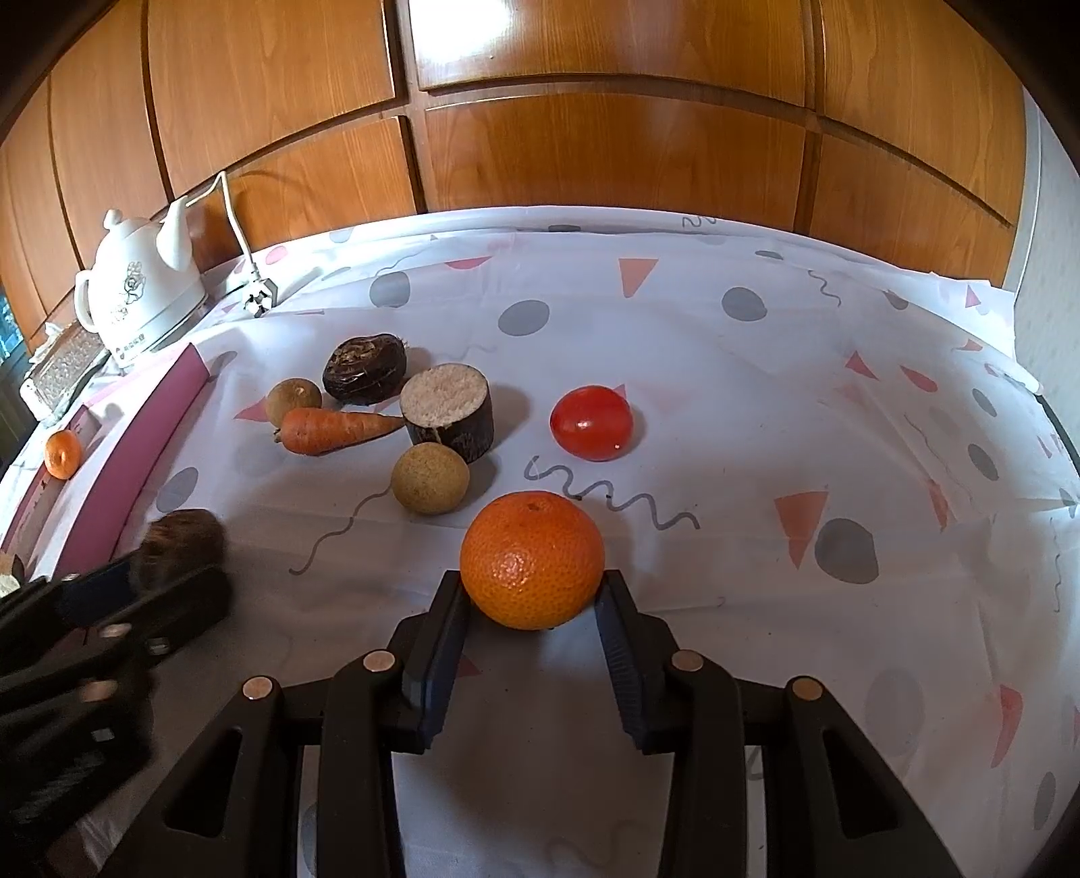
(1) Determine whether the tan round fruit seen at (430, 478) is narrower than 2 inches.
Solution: yes
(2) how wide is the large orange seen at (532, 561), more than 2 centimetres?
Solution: yes
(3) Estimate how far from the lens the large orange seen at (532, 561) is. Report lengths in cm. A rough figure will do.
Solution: 10 centimetres
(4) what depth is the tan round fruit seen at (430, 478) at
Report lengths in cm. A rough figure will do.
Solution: 13 centimetres
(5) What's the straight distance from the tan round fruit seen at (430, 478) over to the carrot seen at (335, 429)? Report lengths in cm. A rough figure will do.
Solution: 6 centimetres
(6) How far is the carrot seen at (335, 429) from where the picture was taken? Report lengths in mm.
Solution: 163 millimetres
